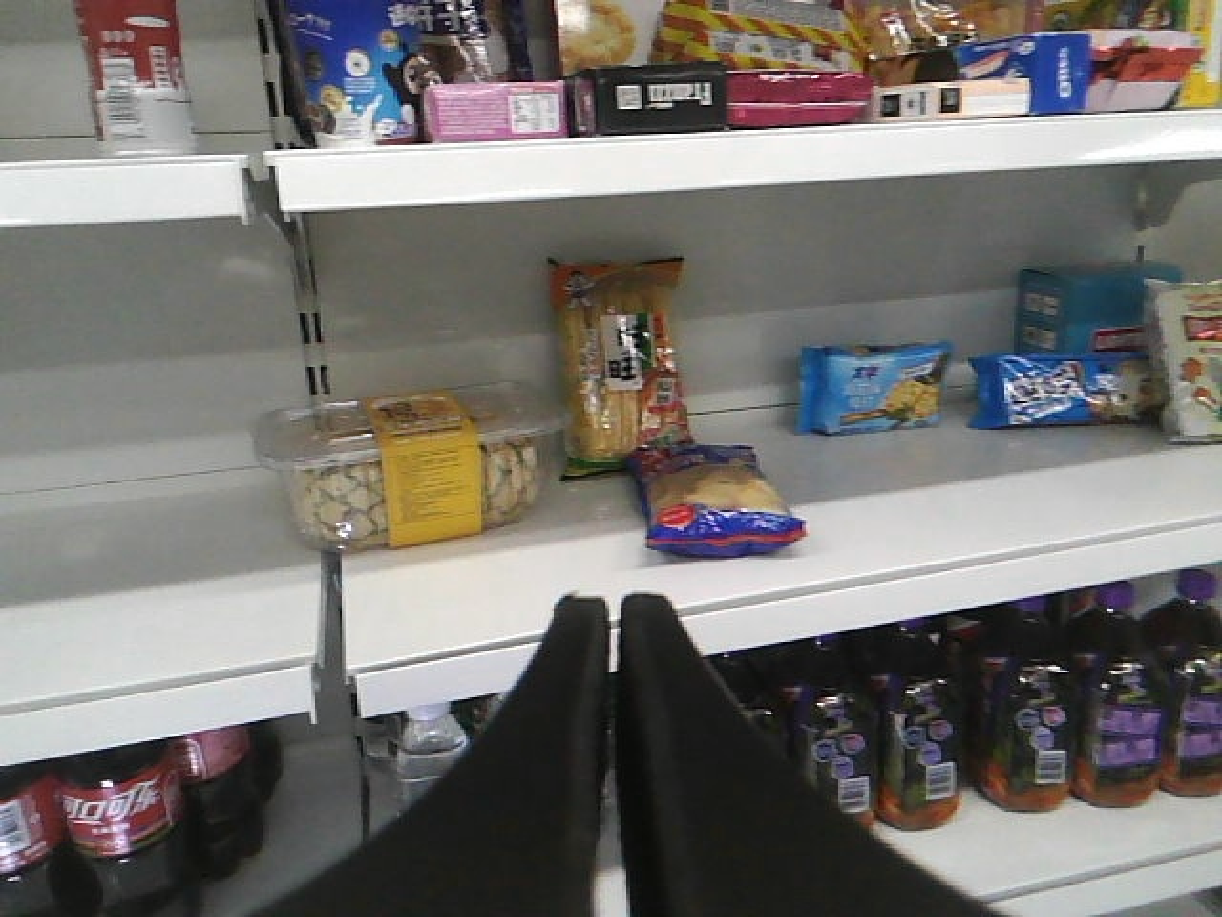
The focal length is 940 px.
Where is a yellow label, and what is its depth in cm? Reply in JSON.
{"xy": [426, 434], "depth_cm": 70.2}
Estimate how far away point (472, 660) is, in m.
0.58
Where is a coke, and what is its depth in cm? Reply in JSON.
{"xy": [121, 793], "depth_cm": 66.5}
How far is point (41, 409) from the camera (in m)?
0.82
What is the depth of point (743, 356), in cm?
95.8
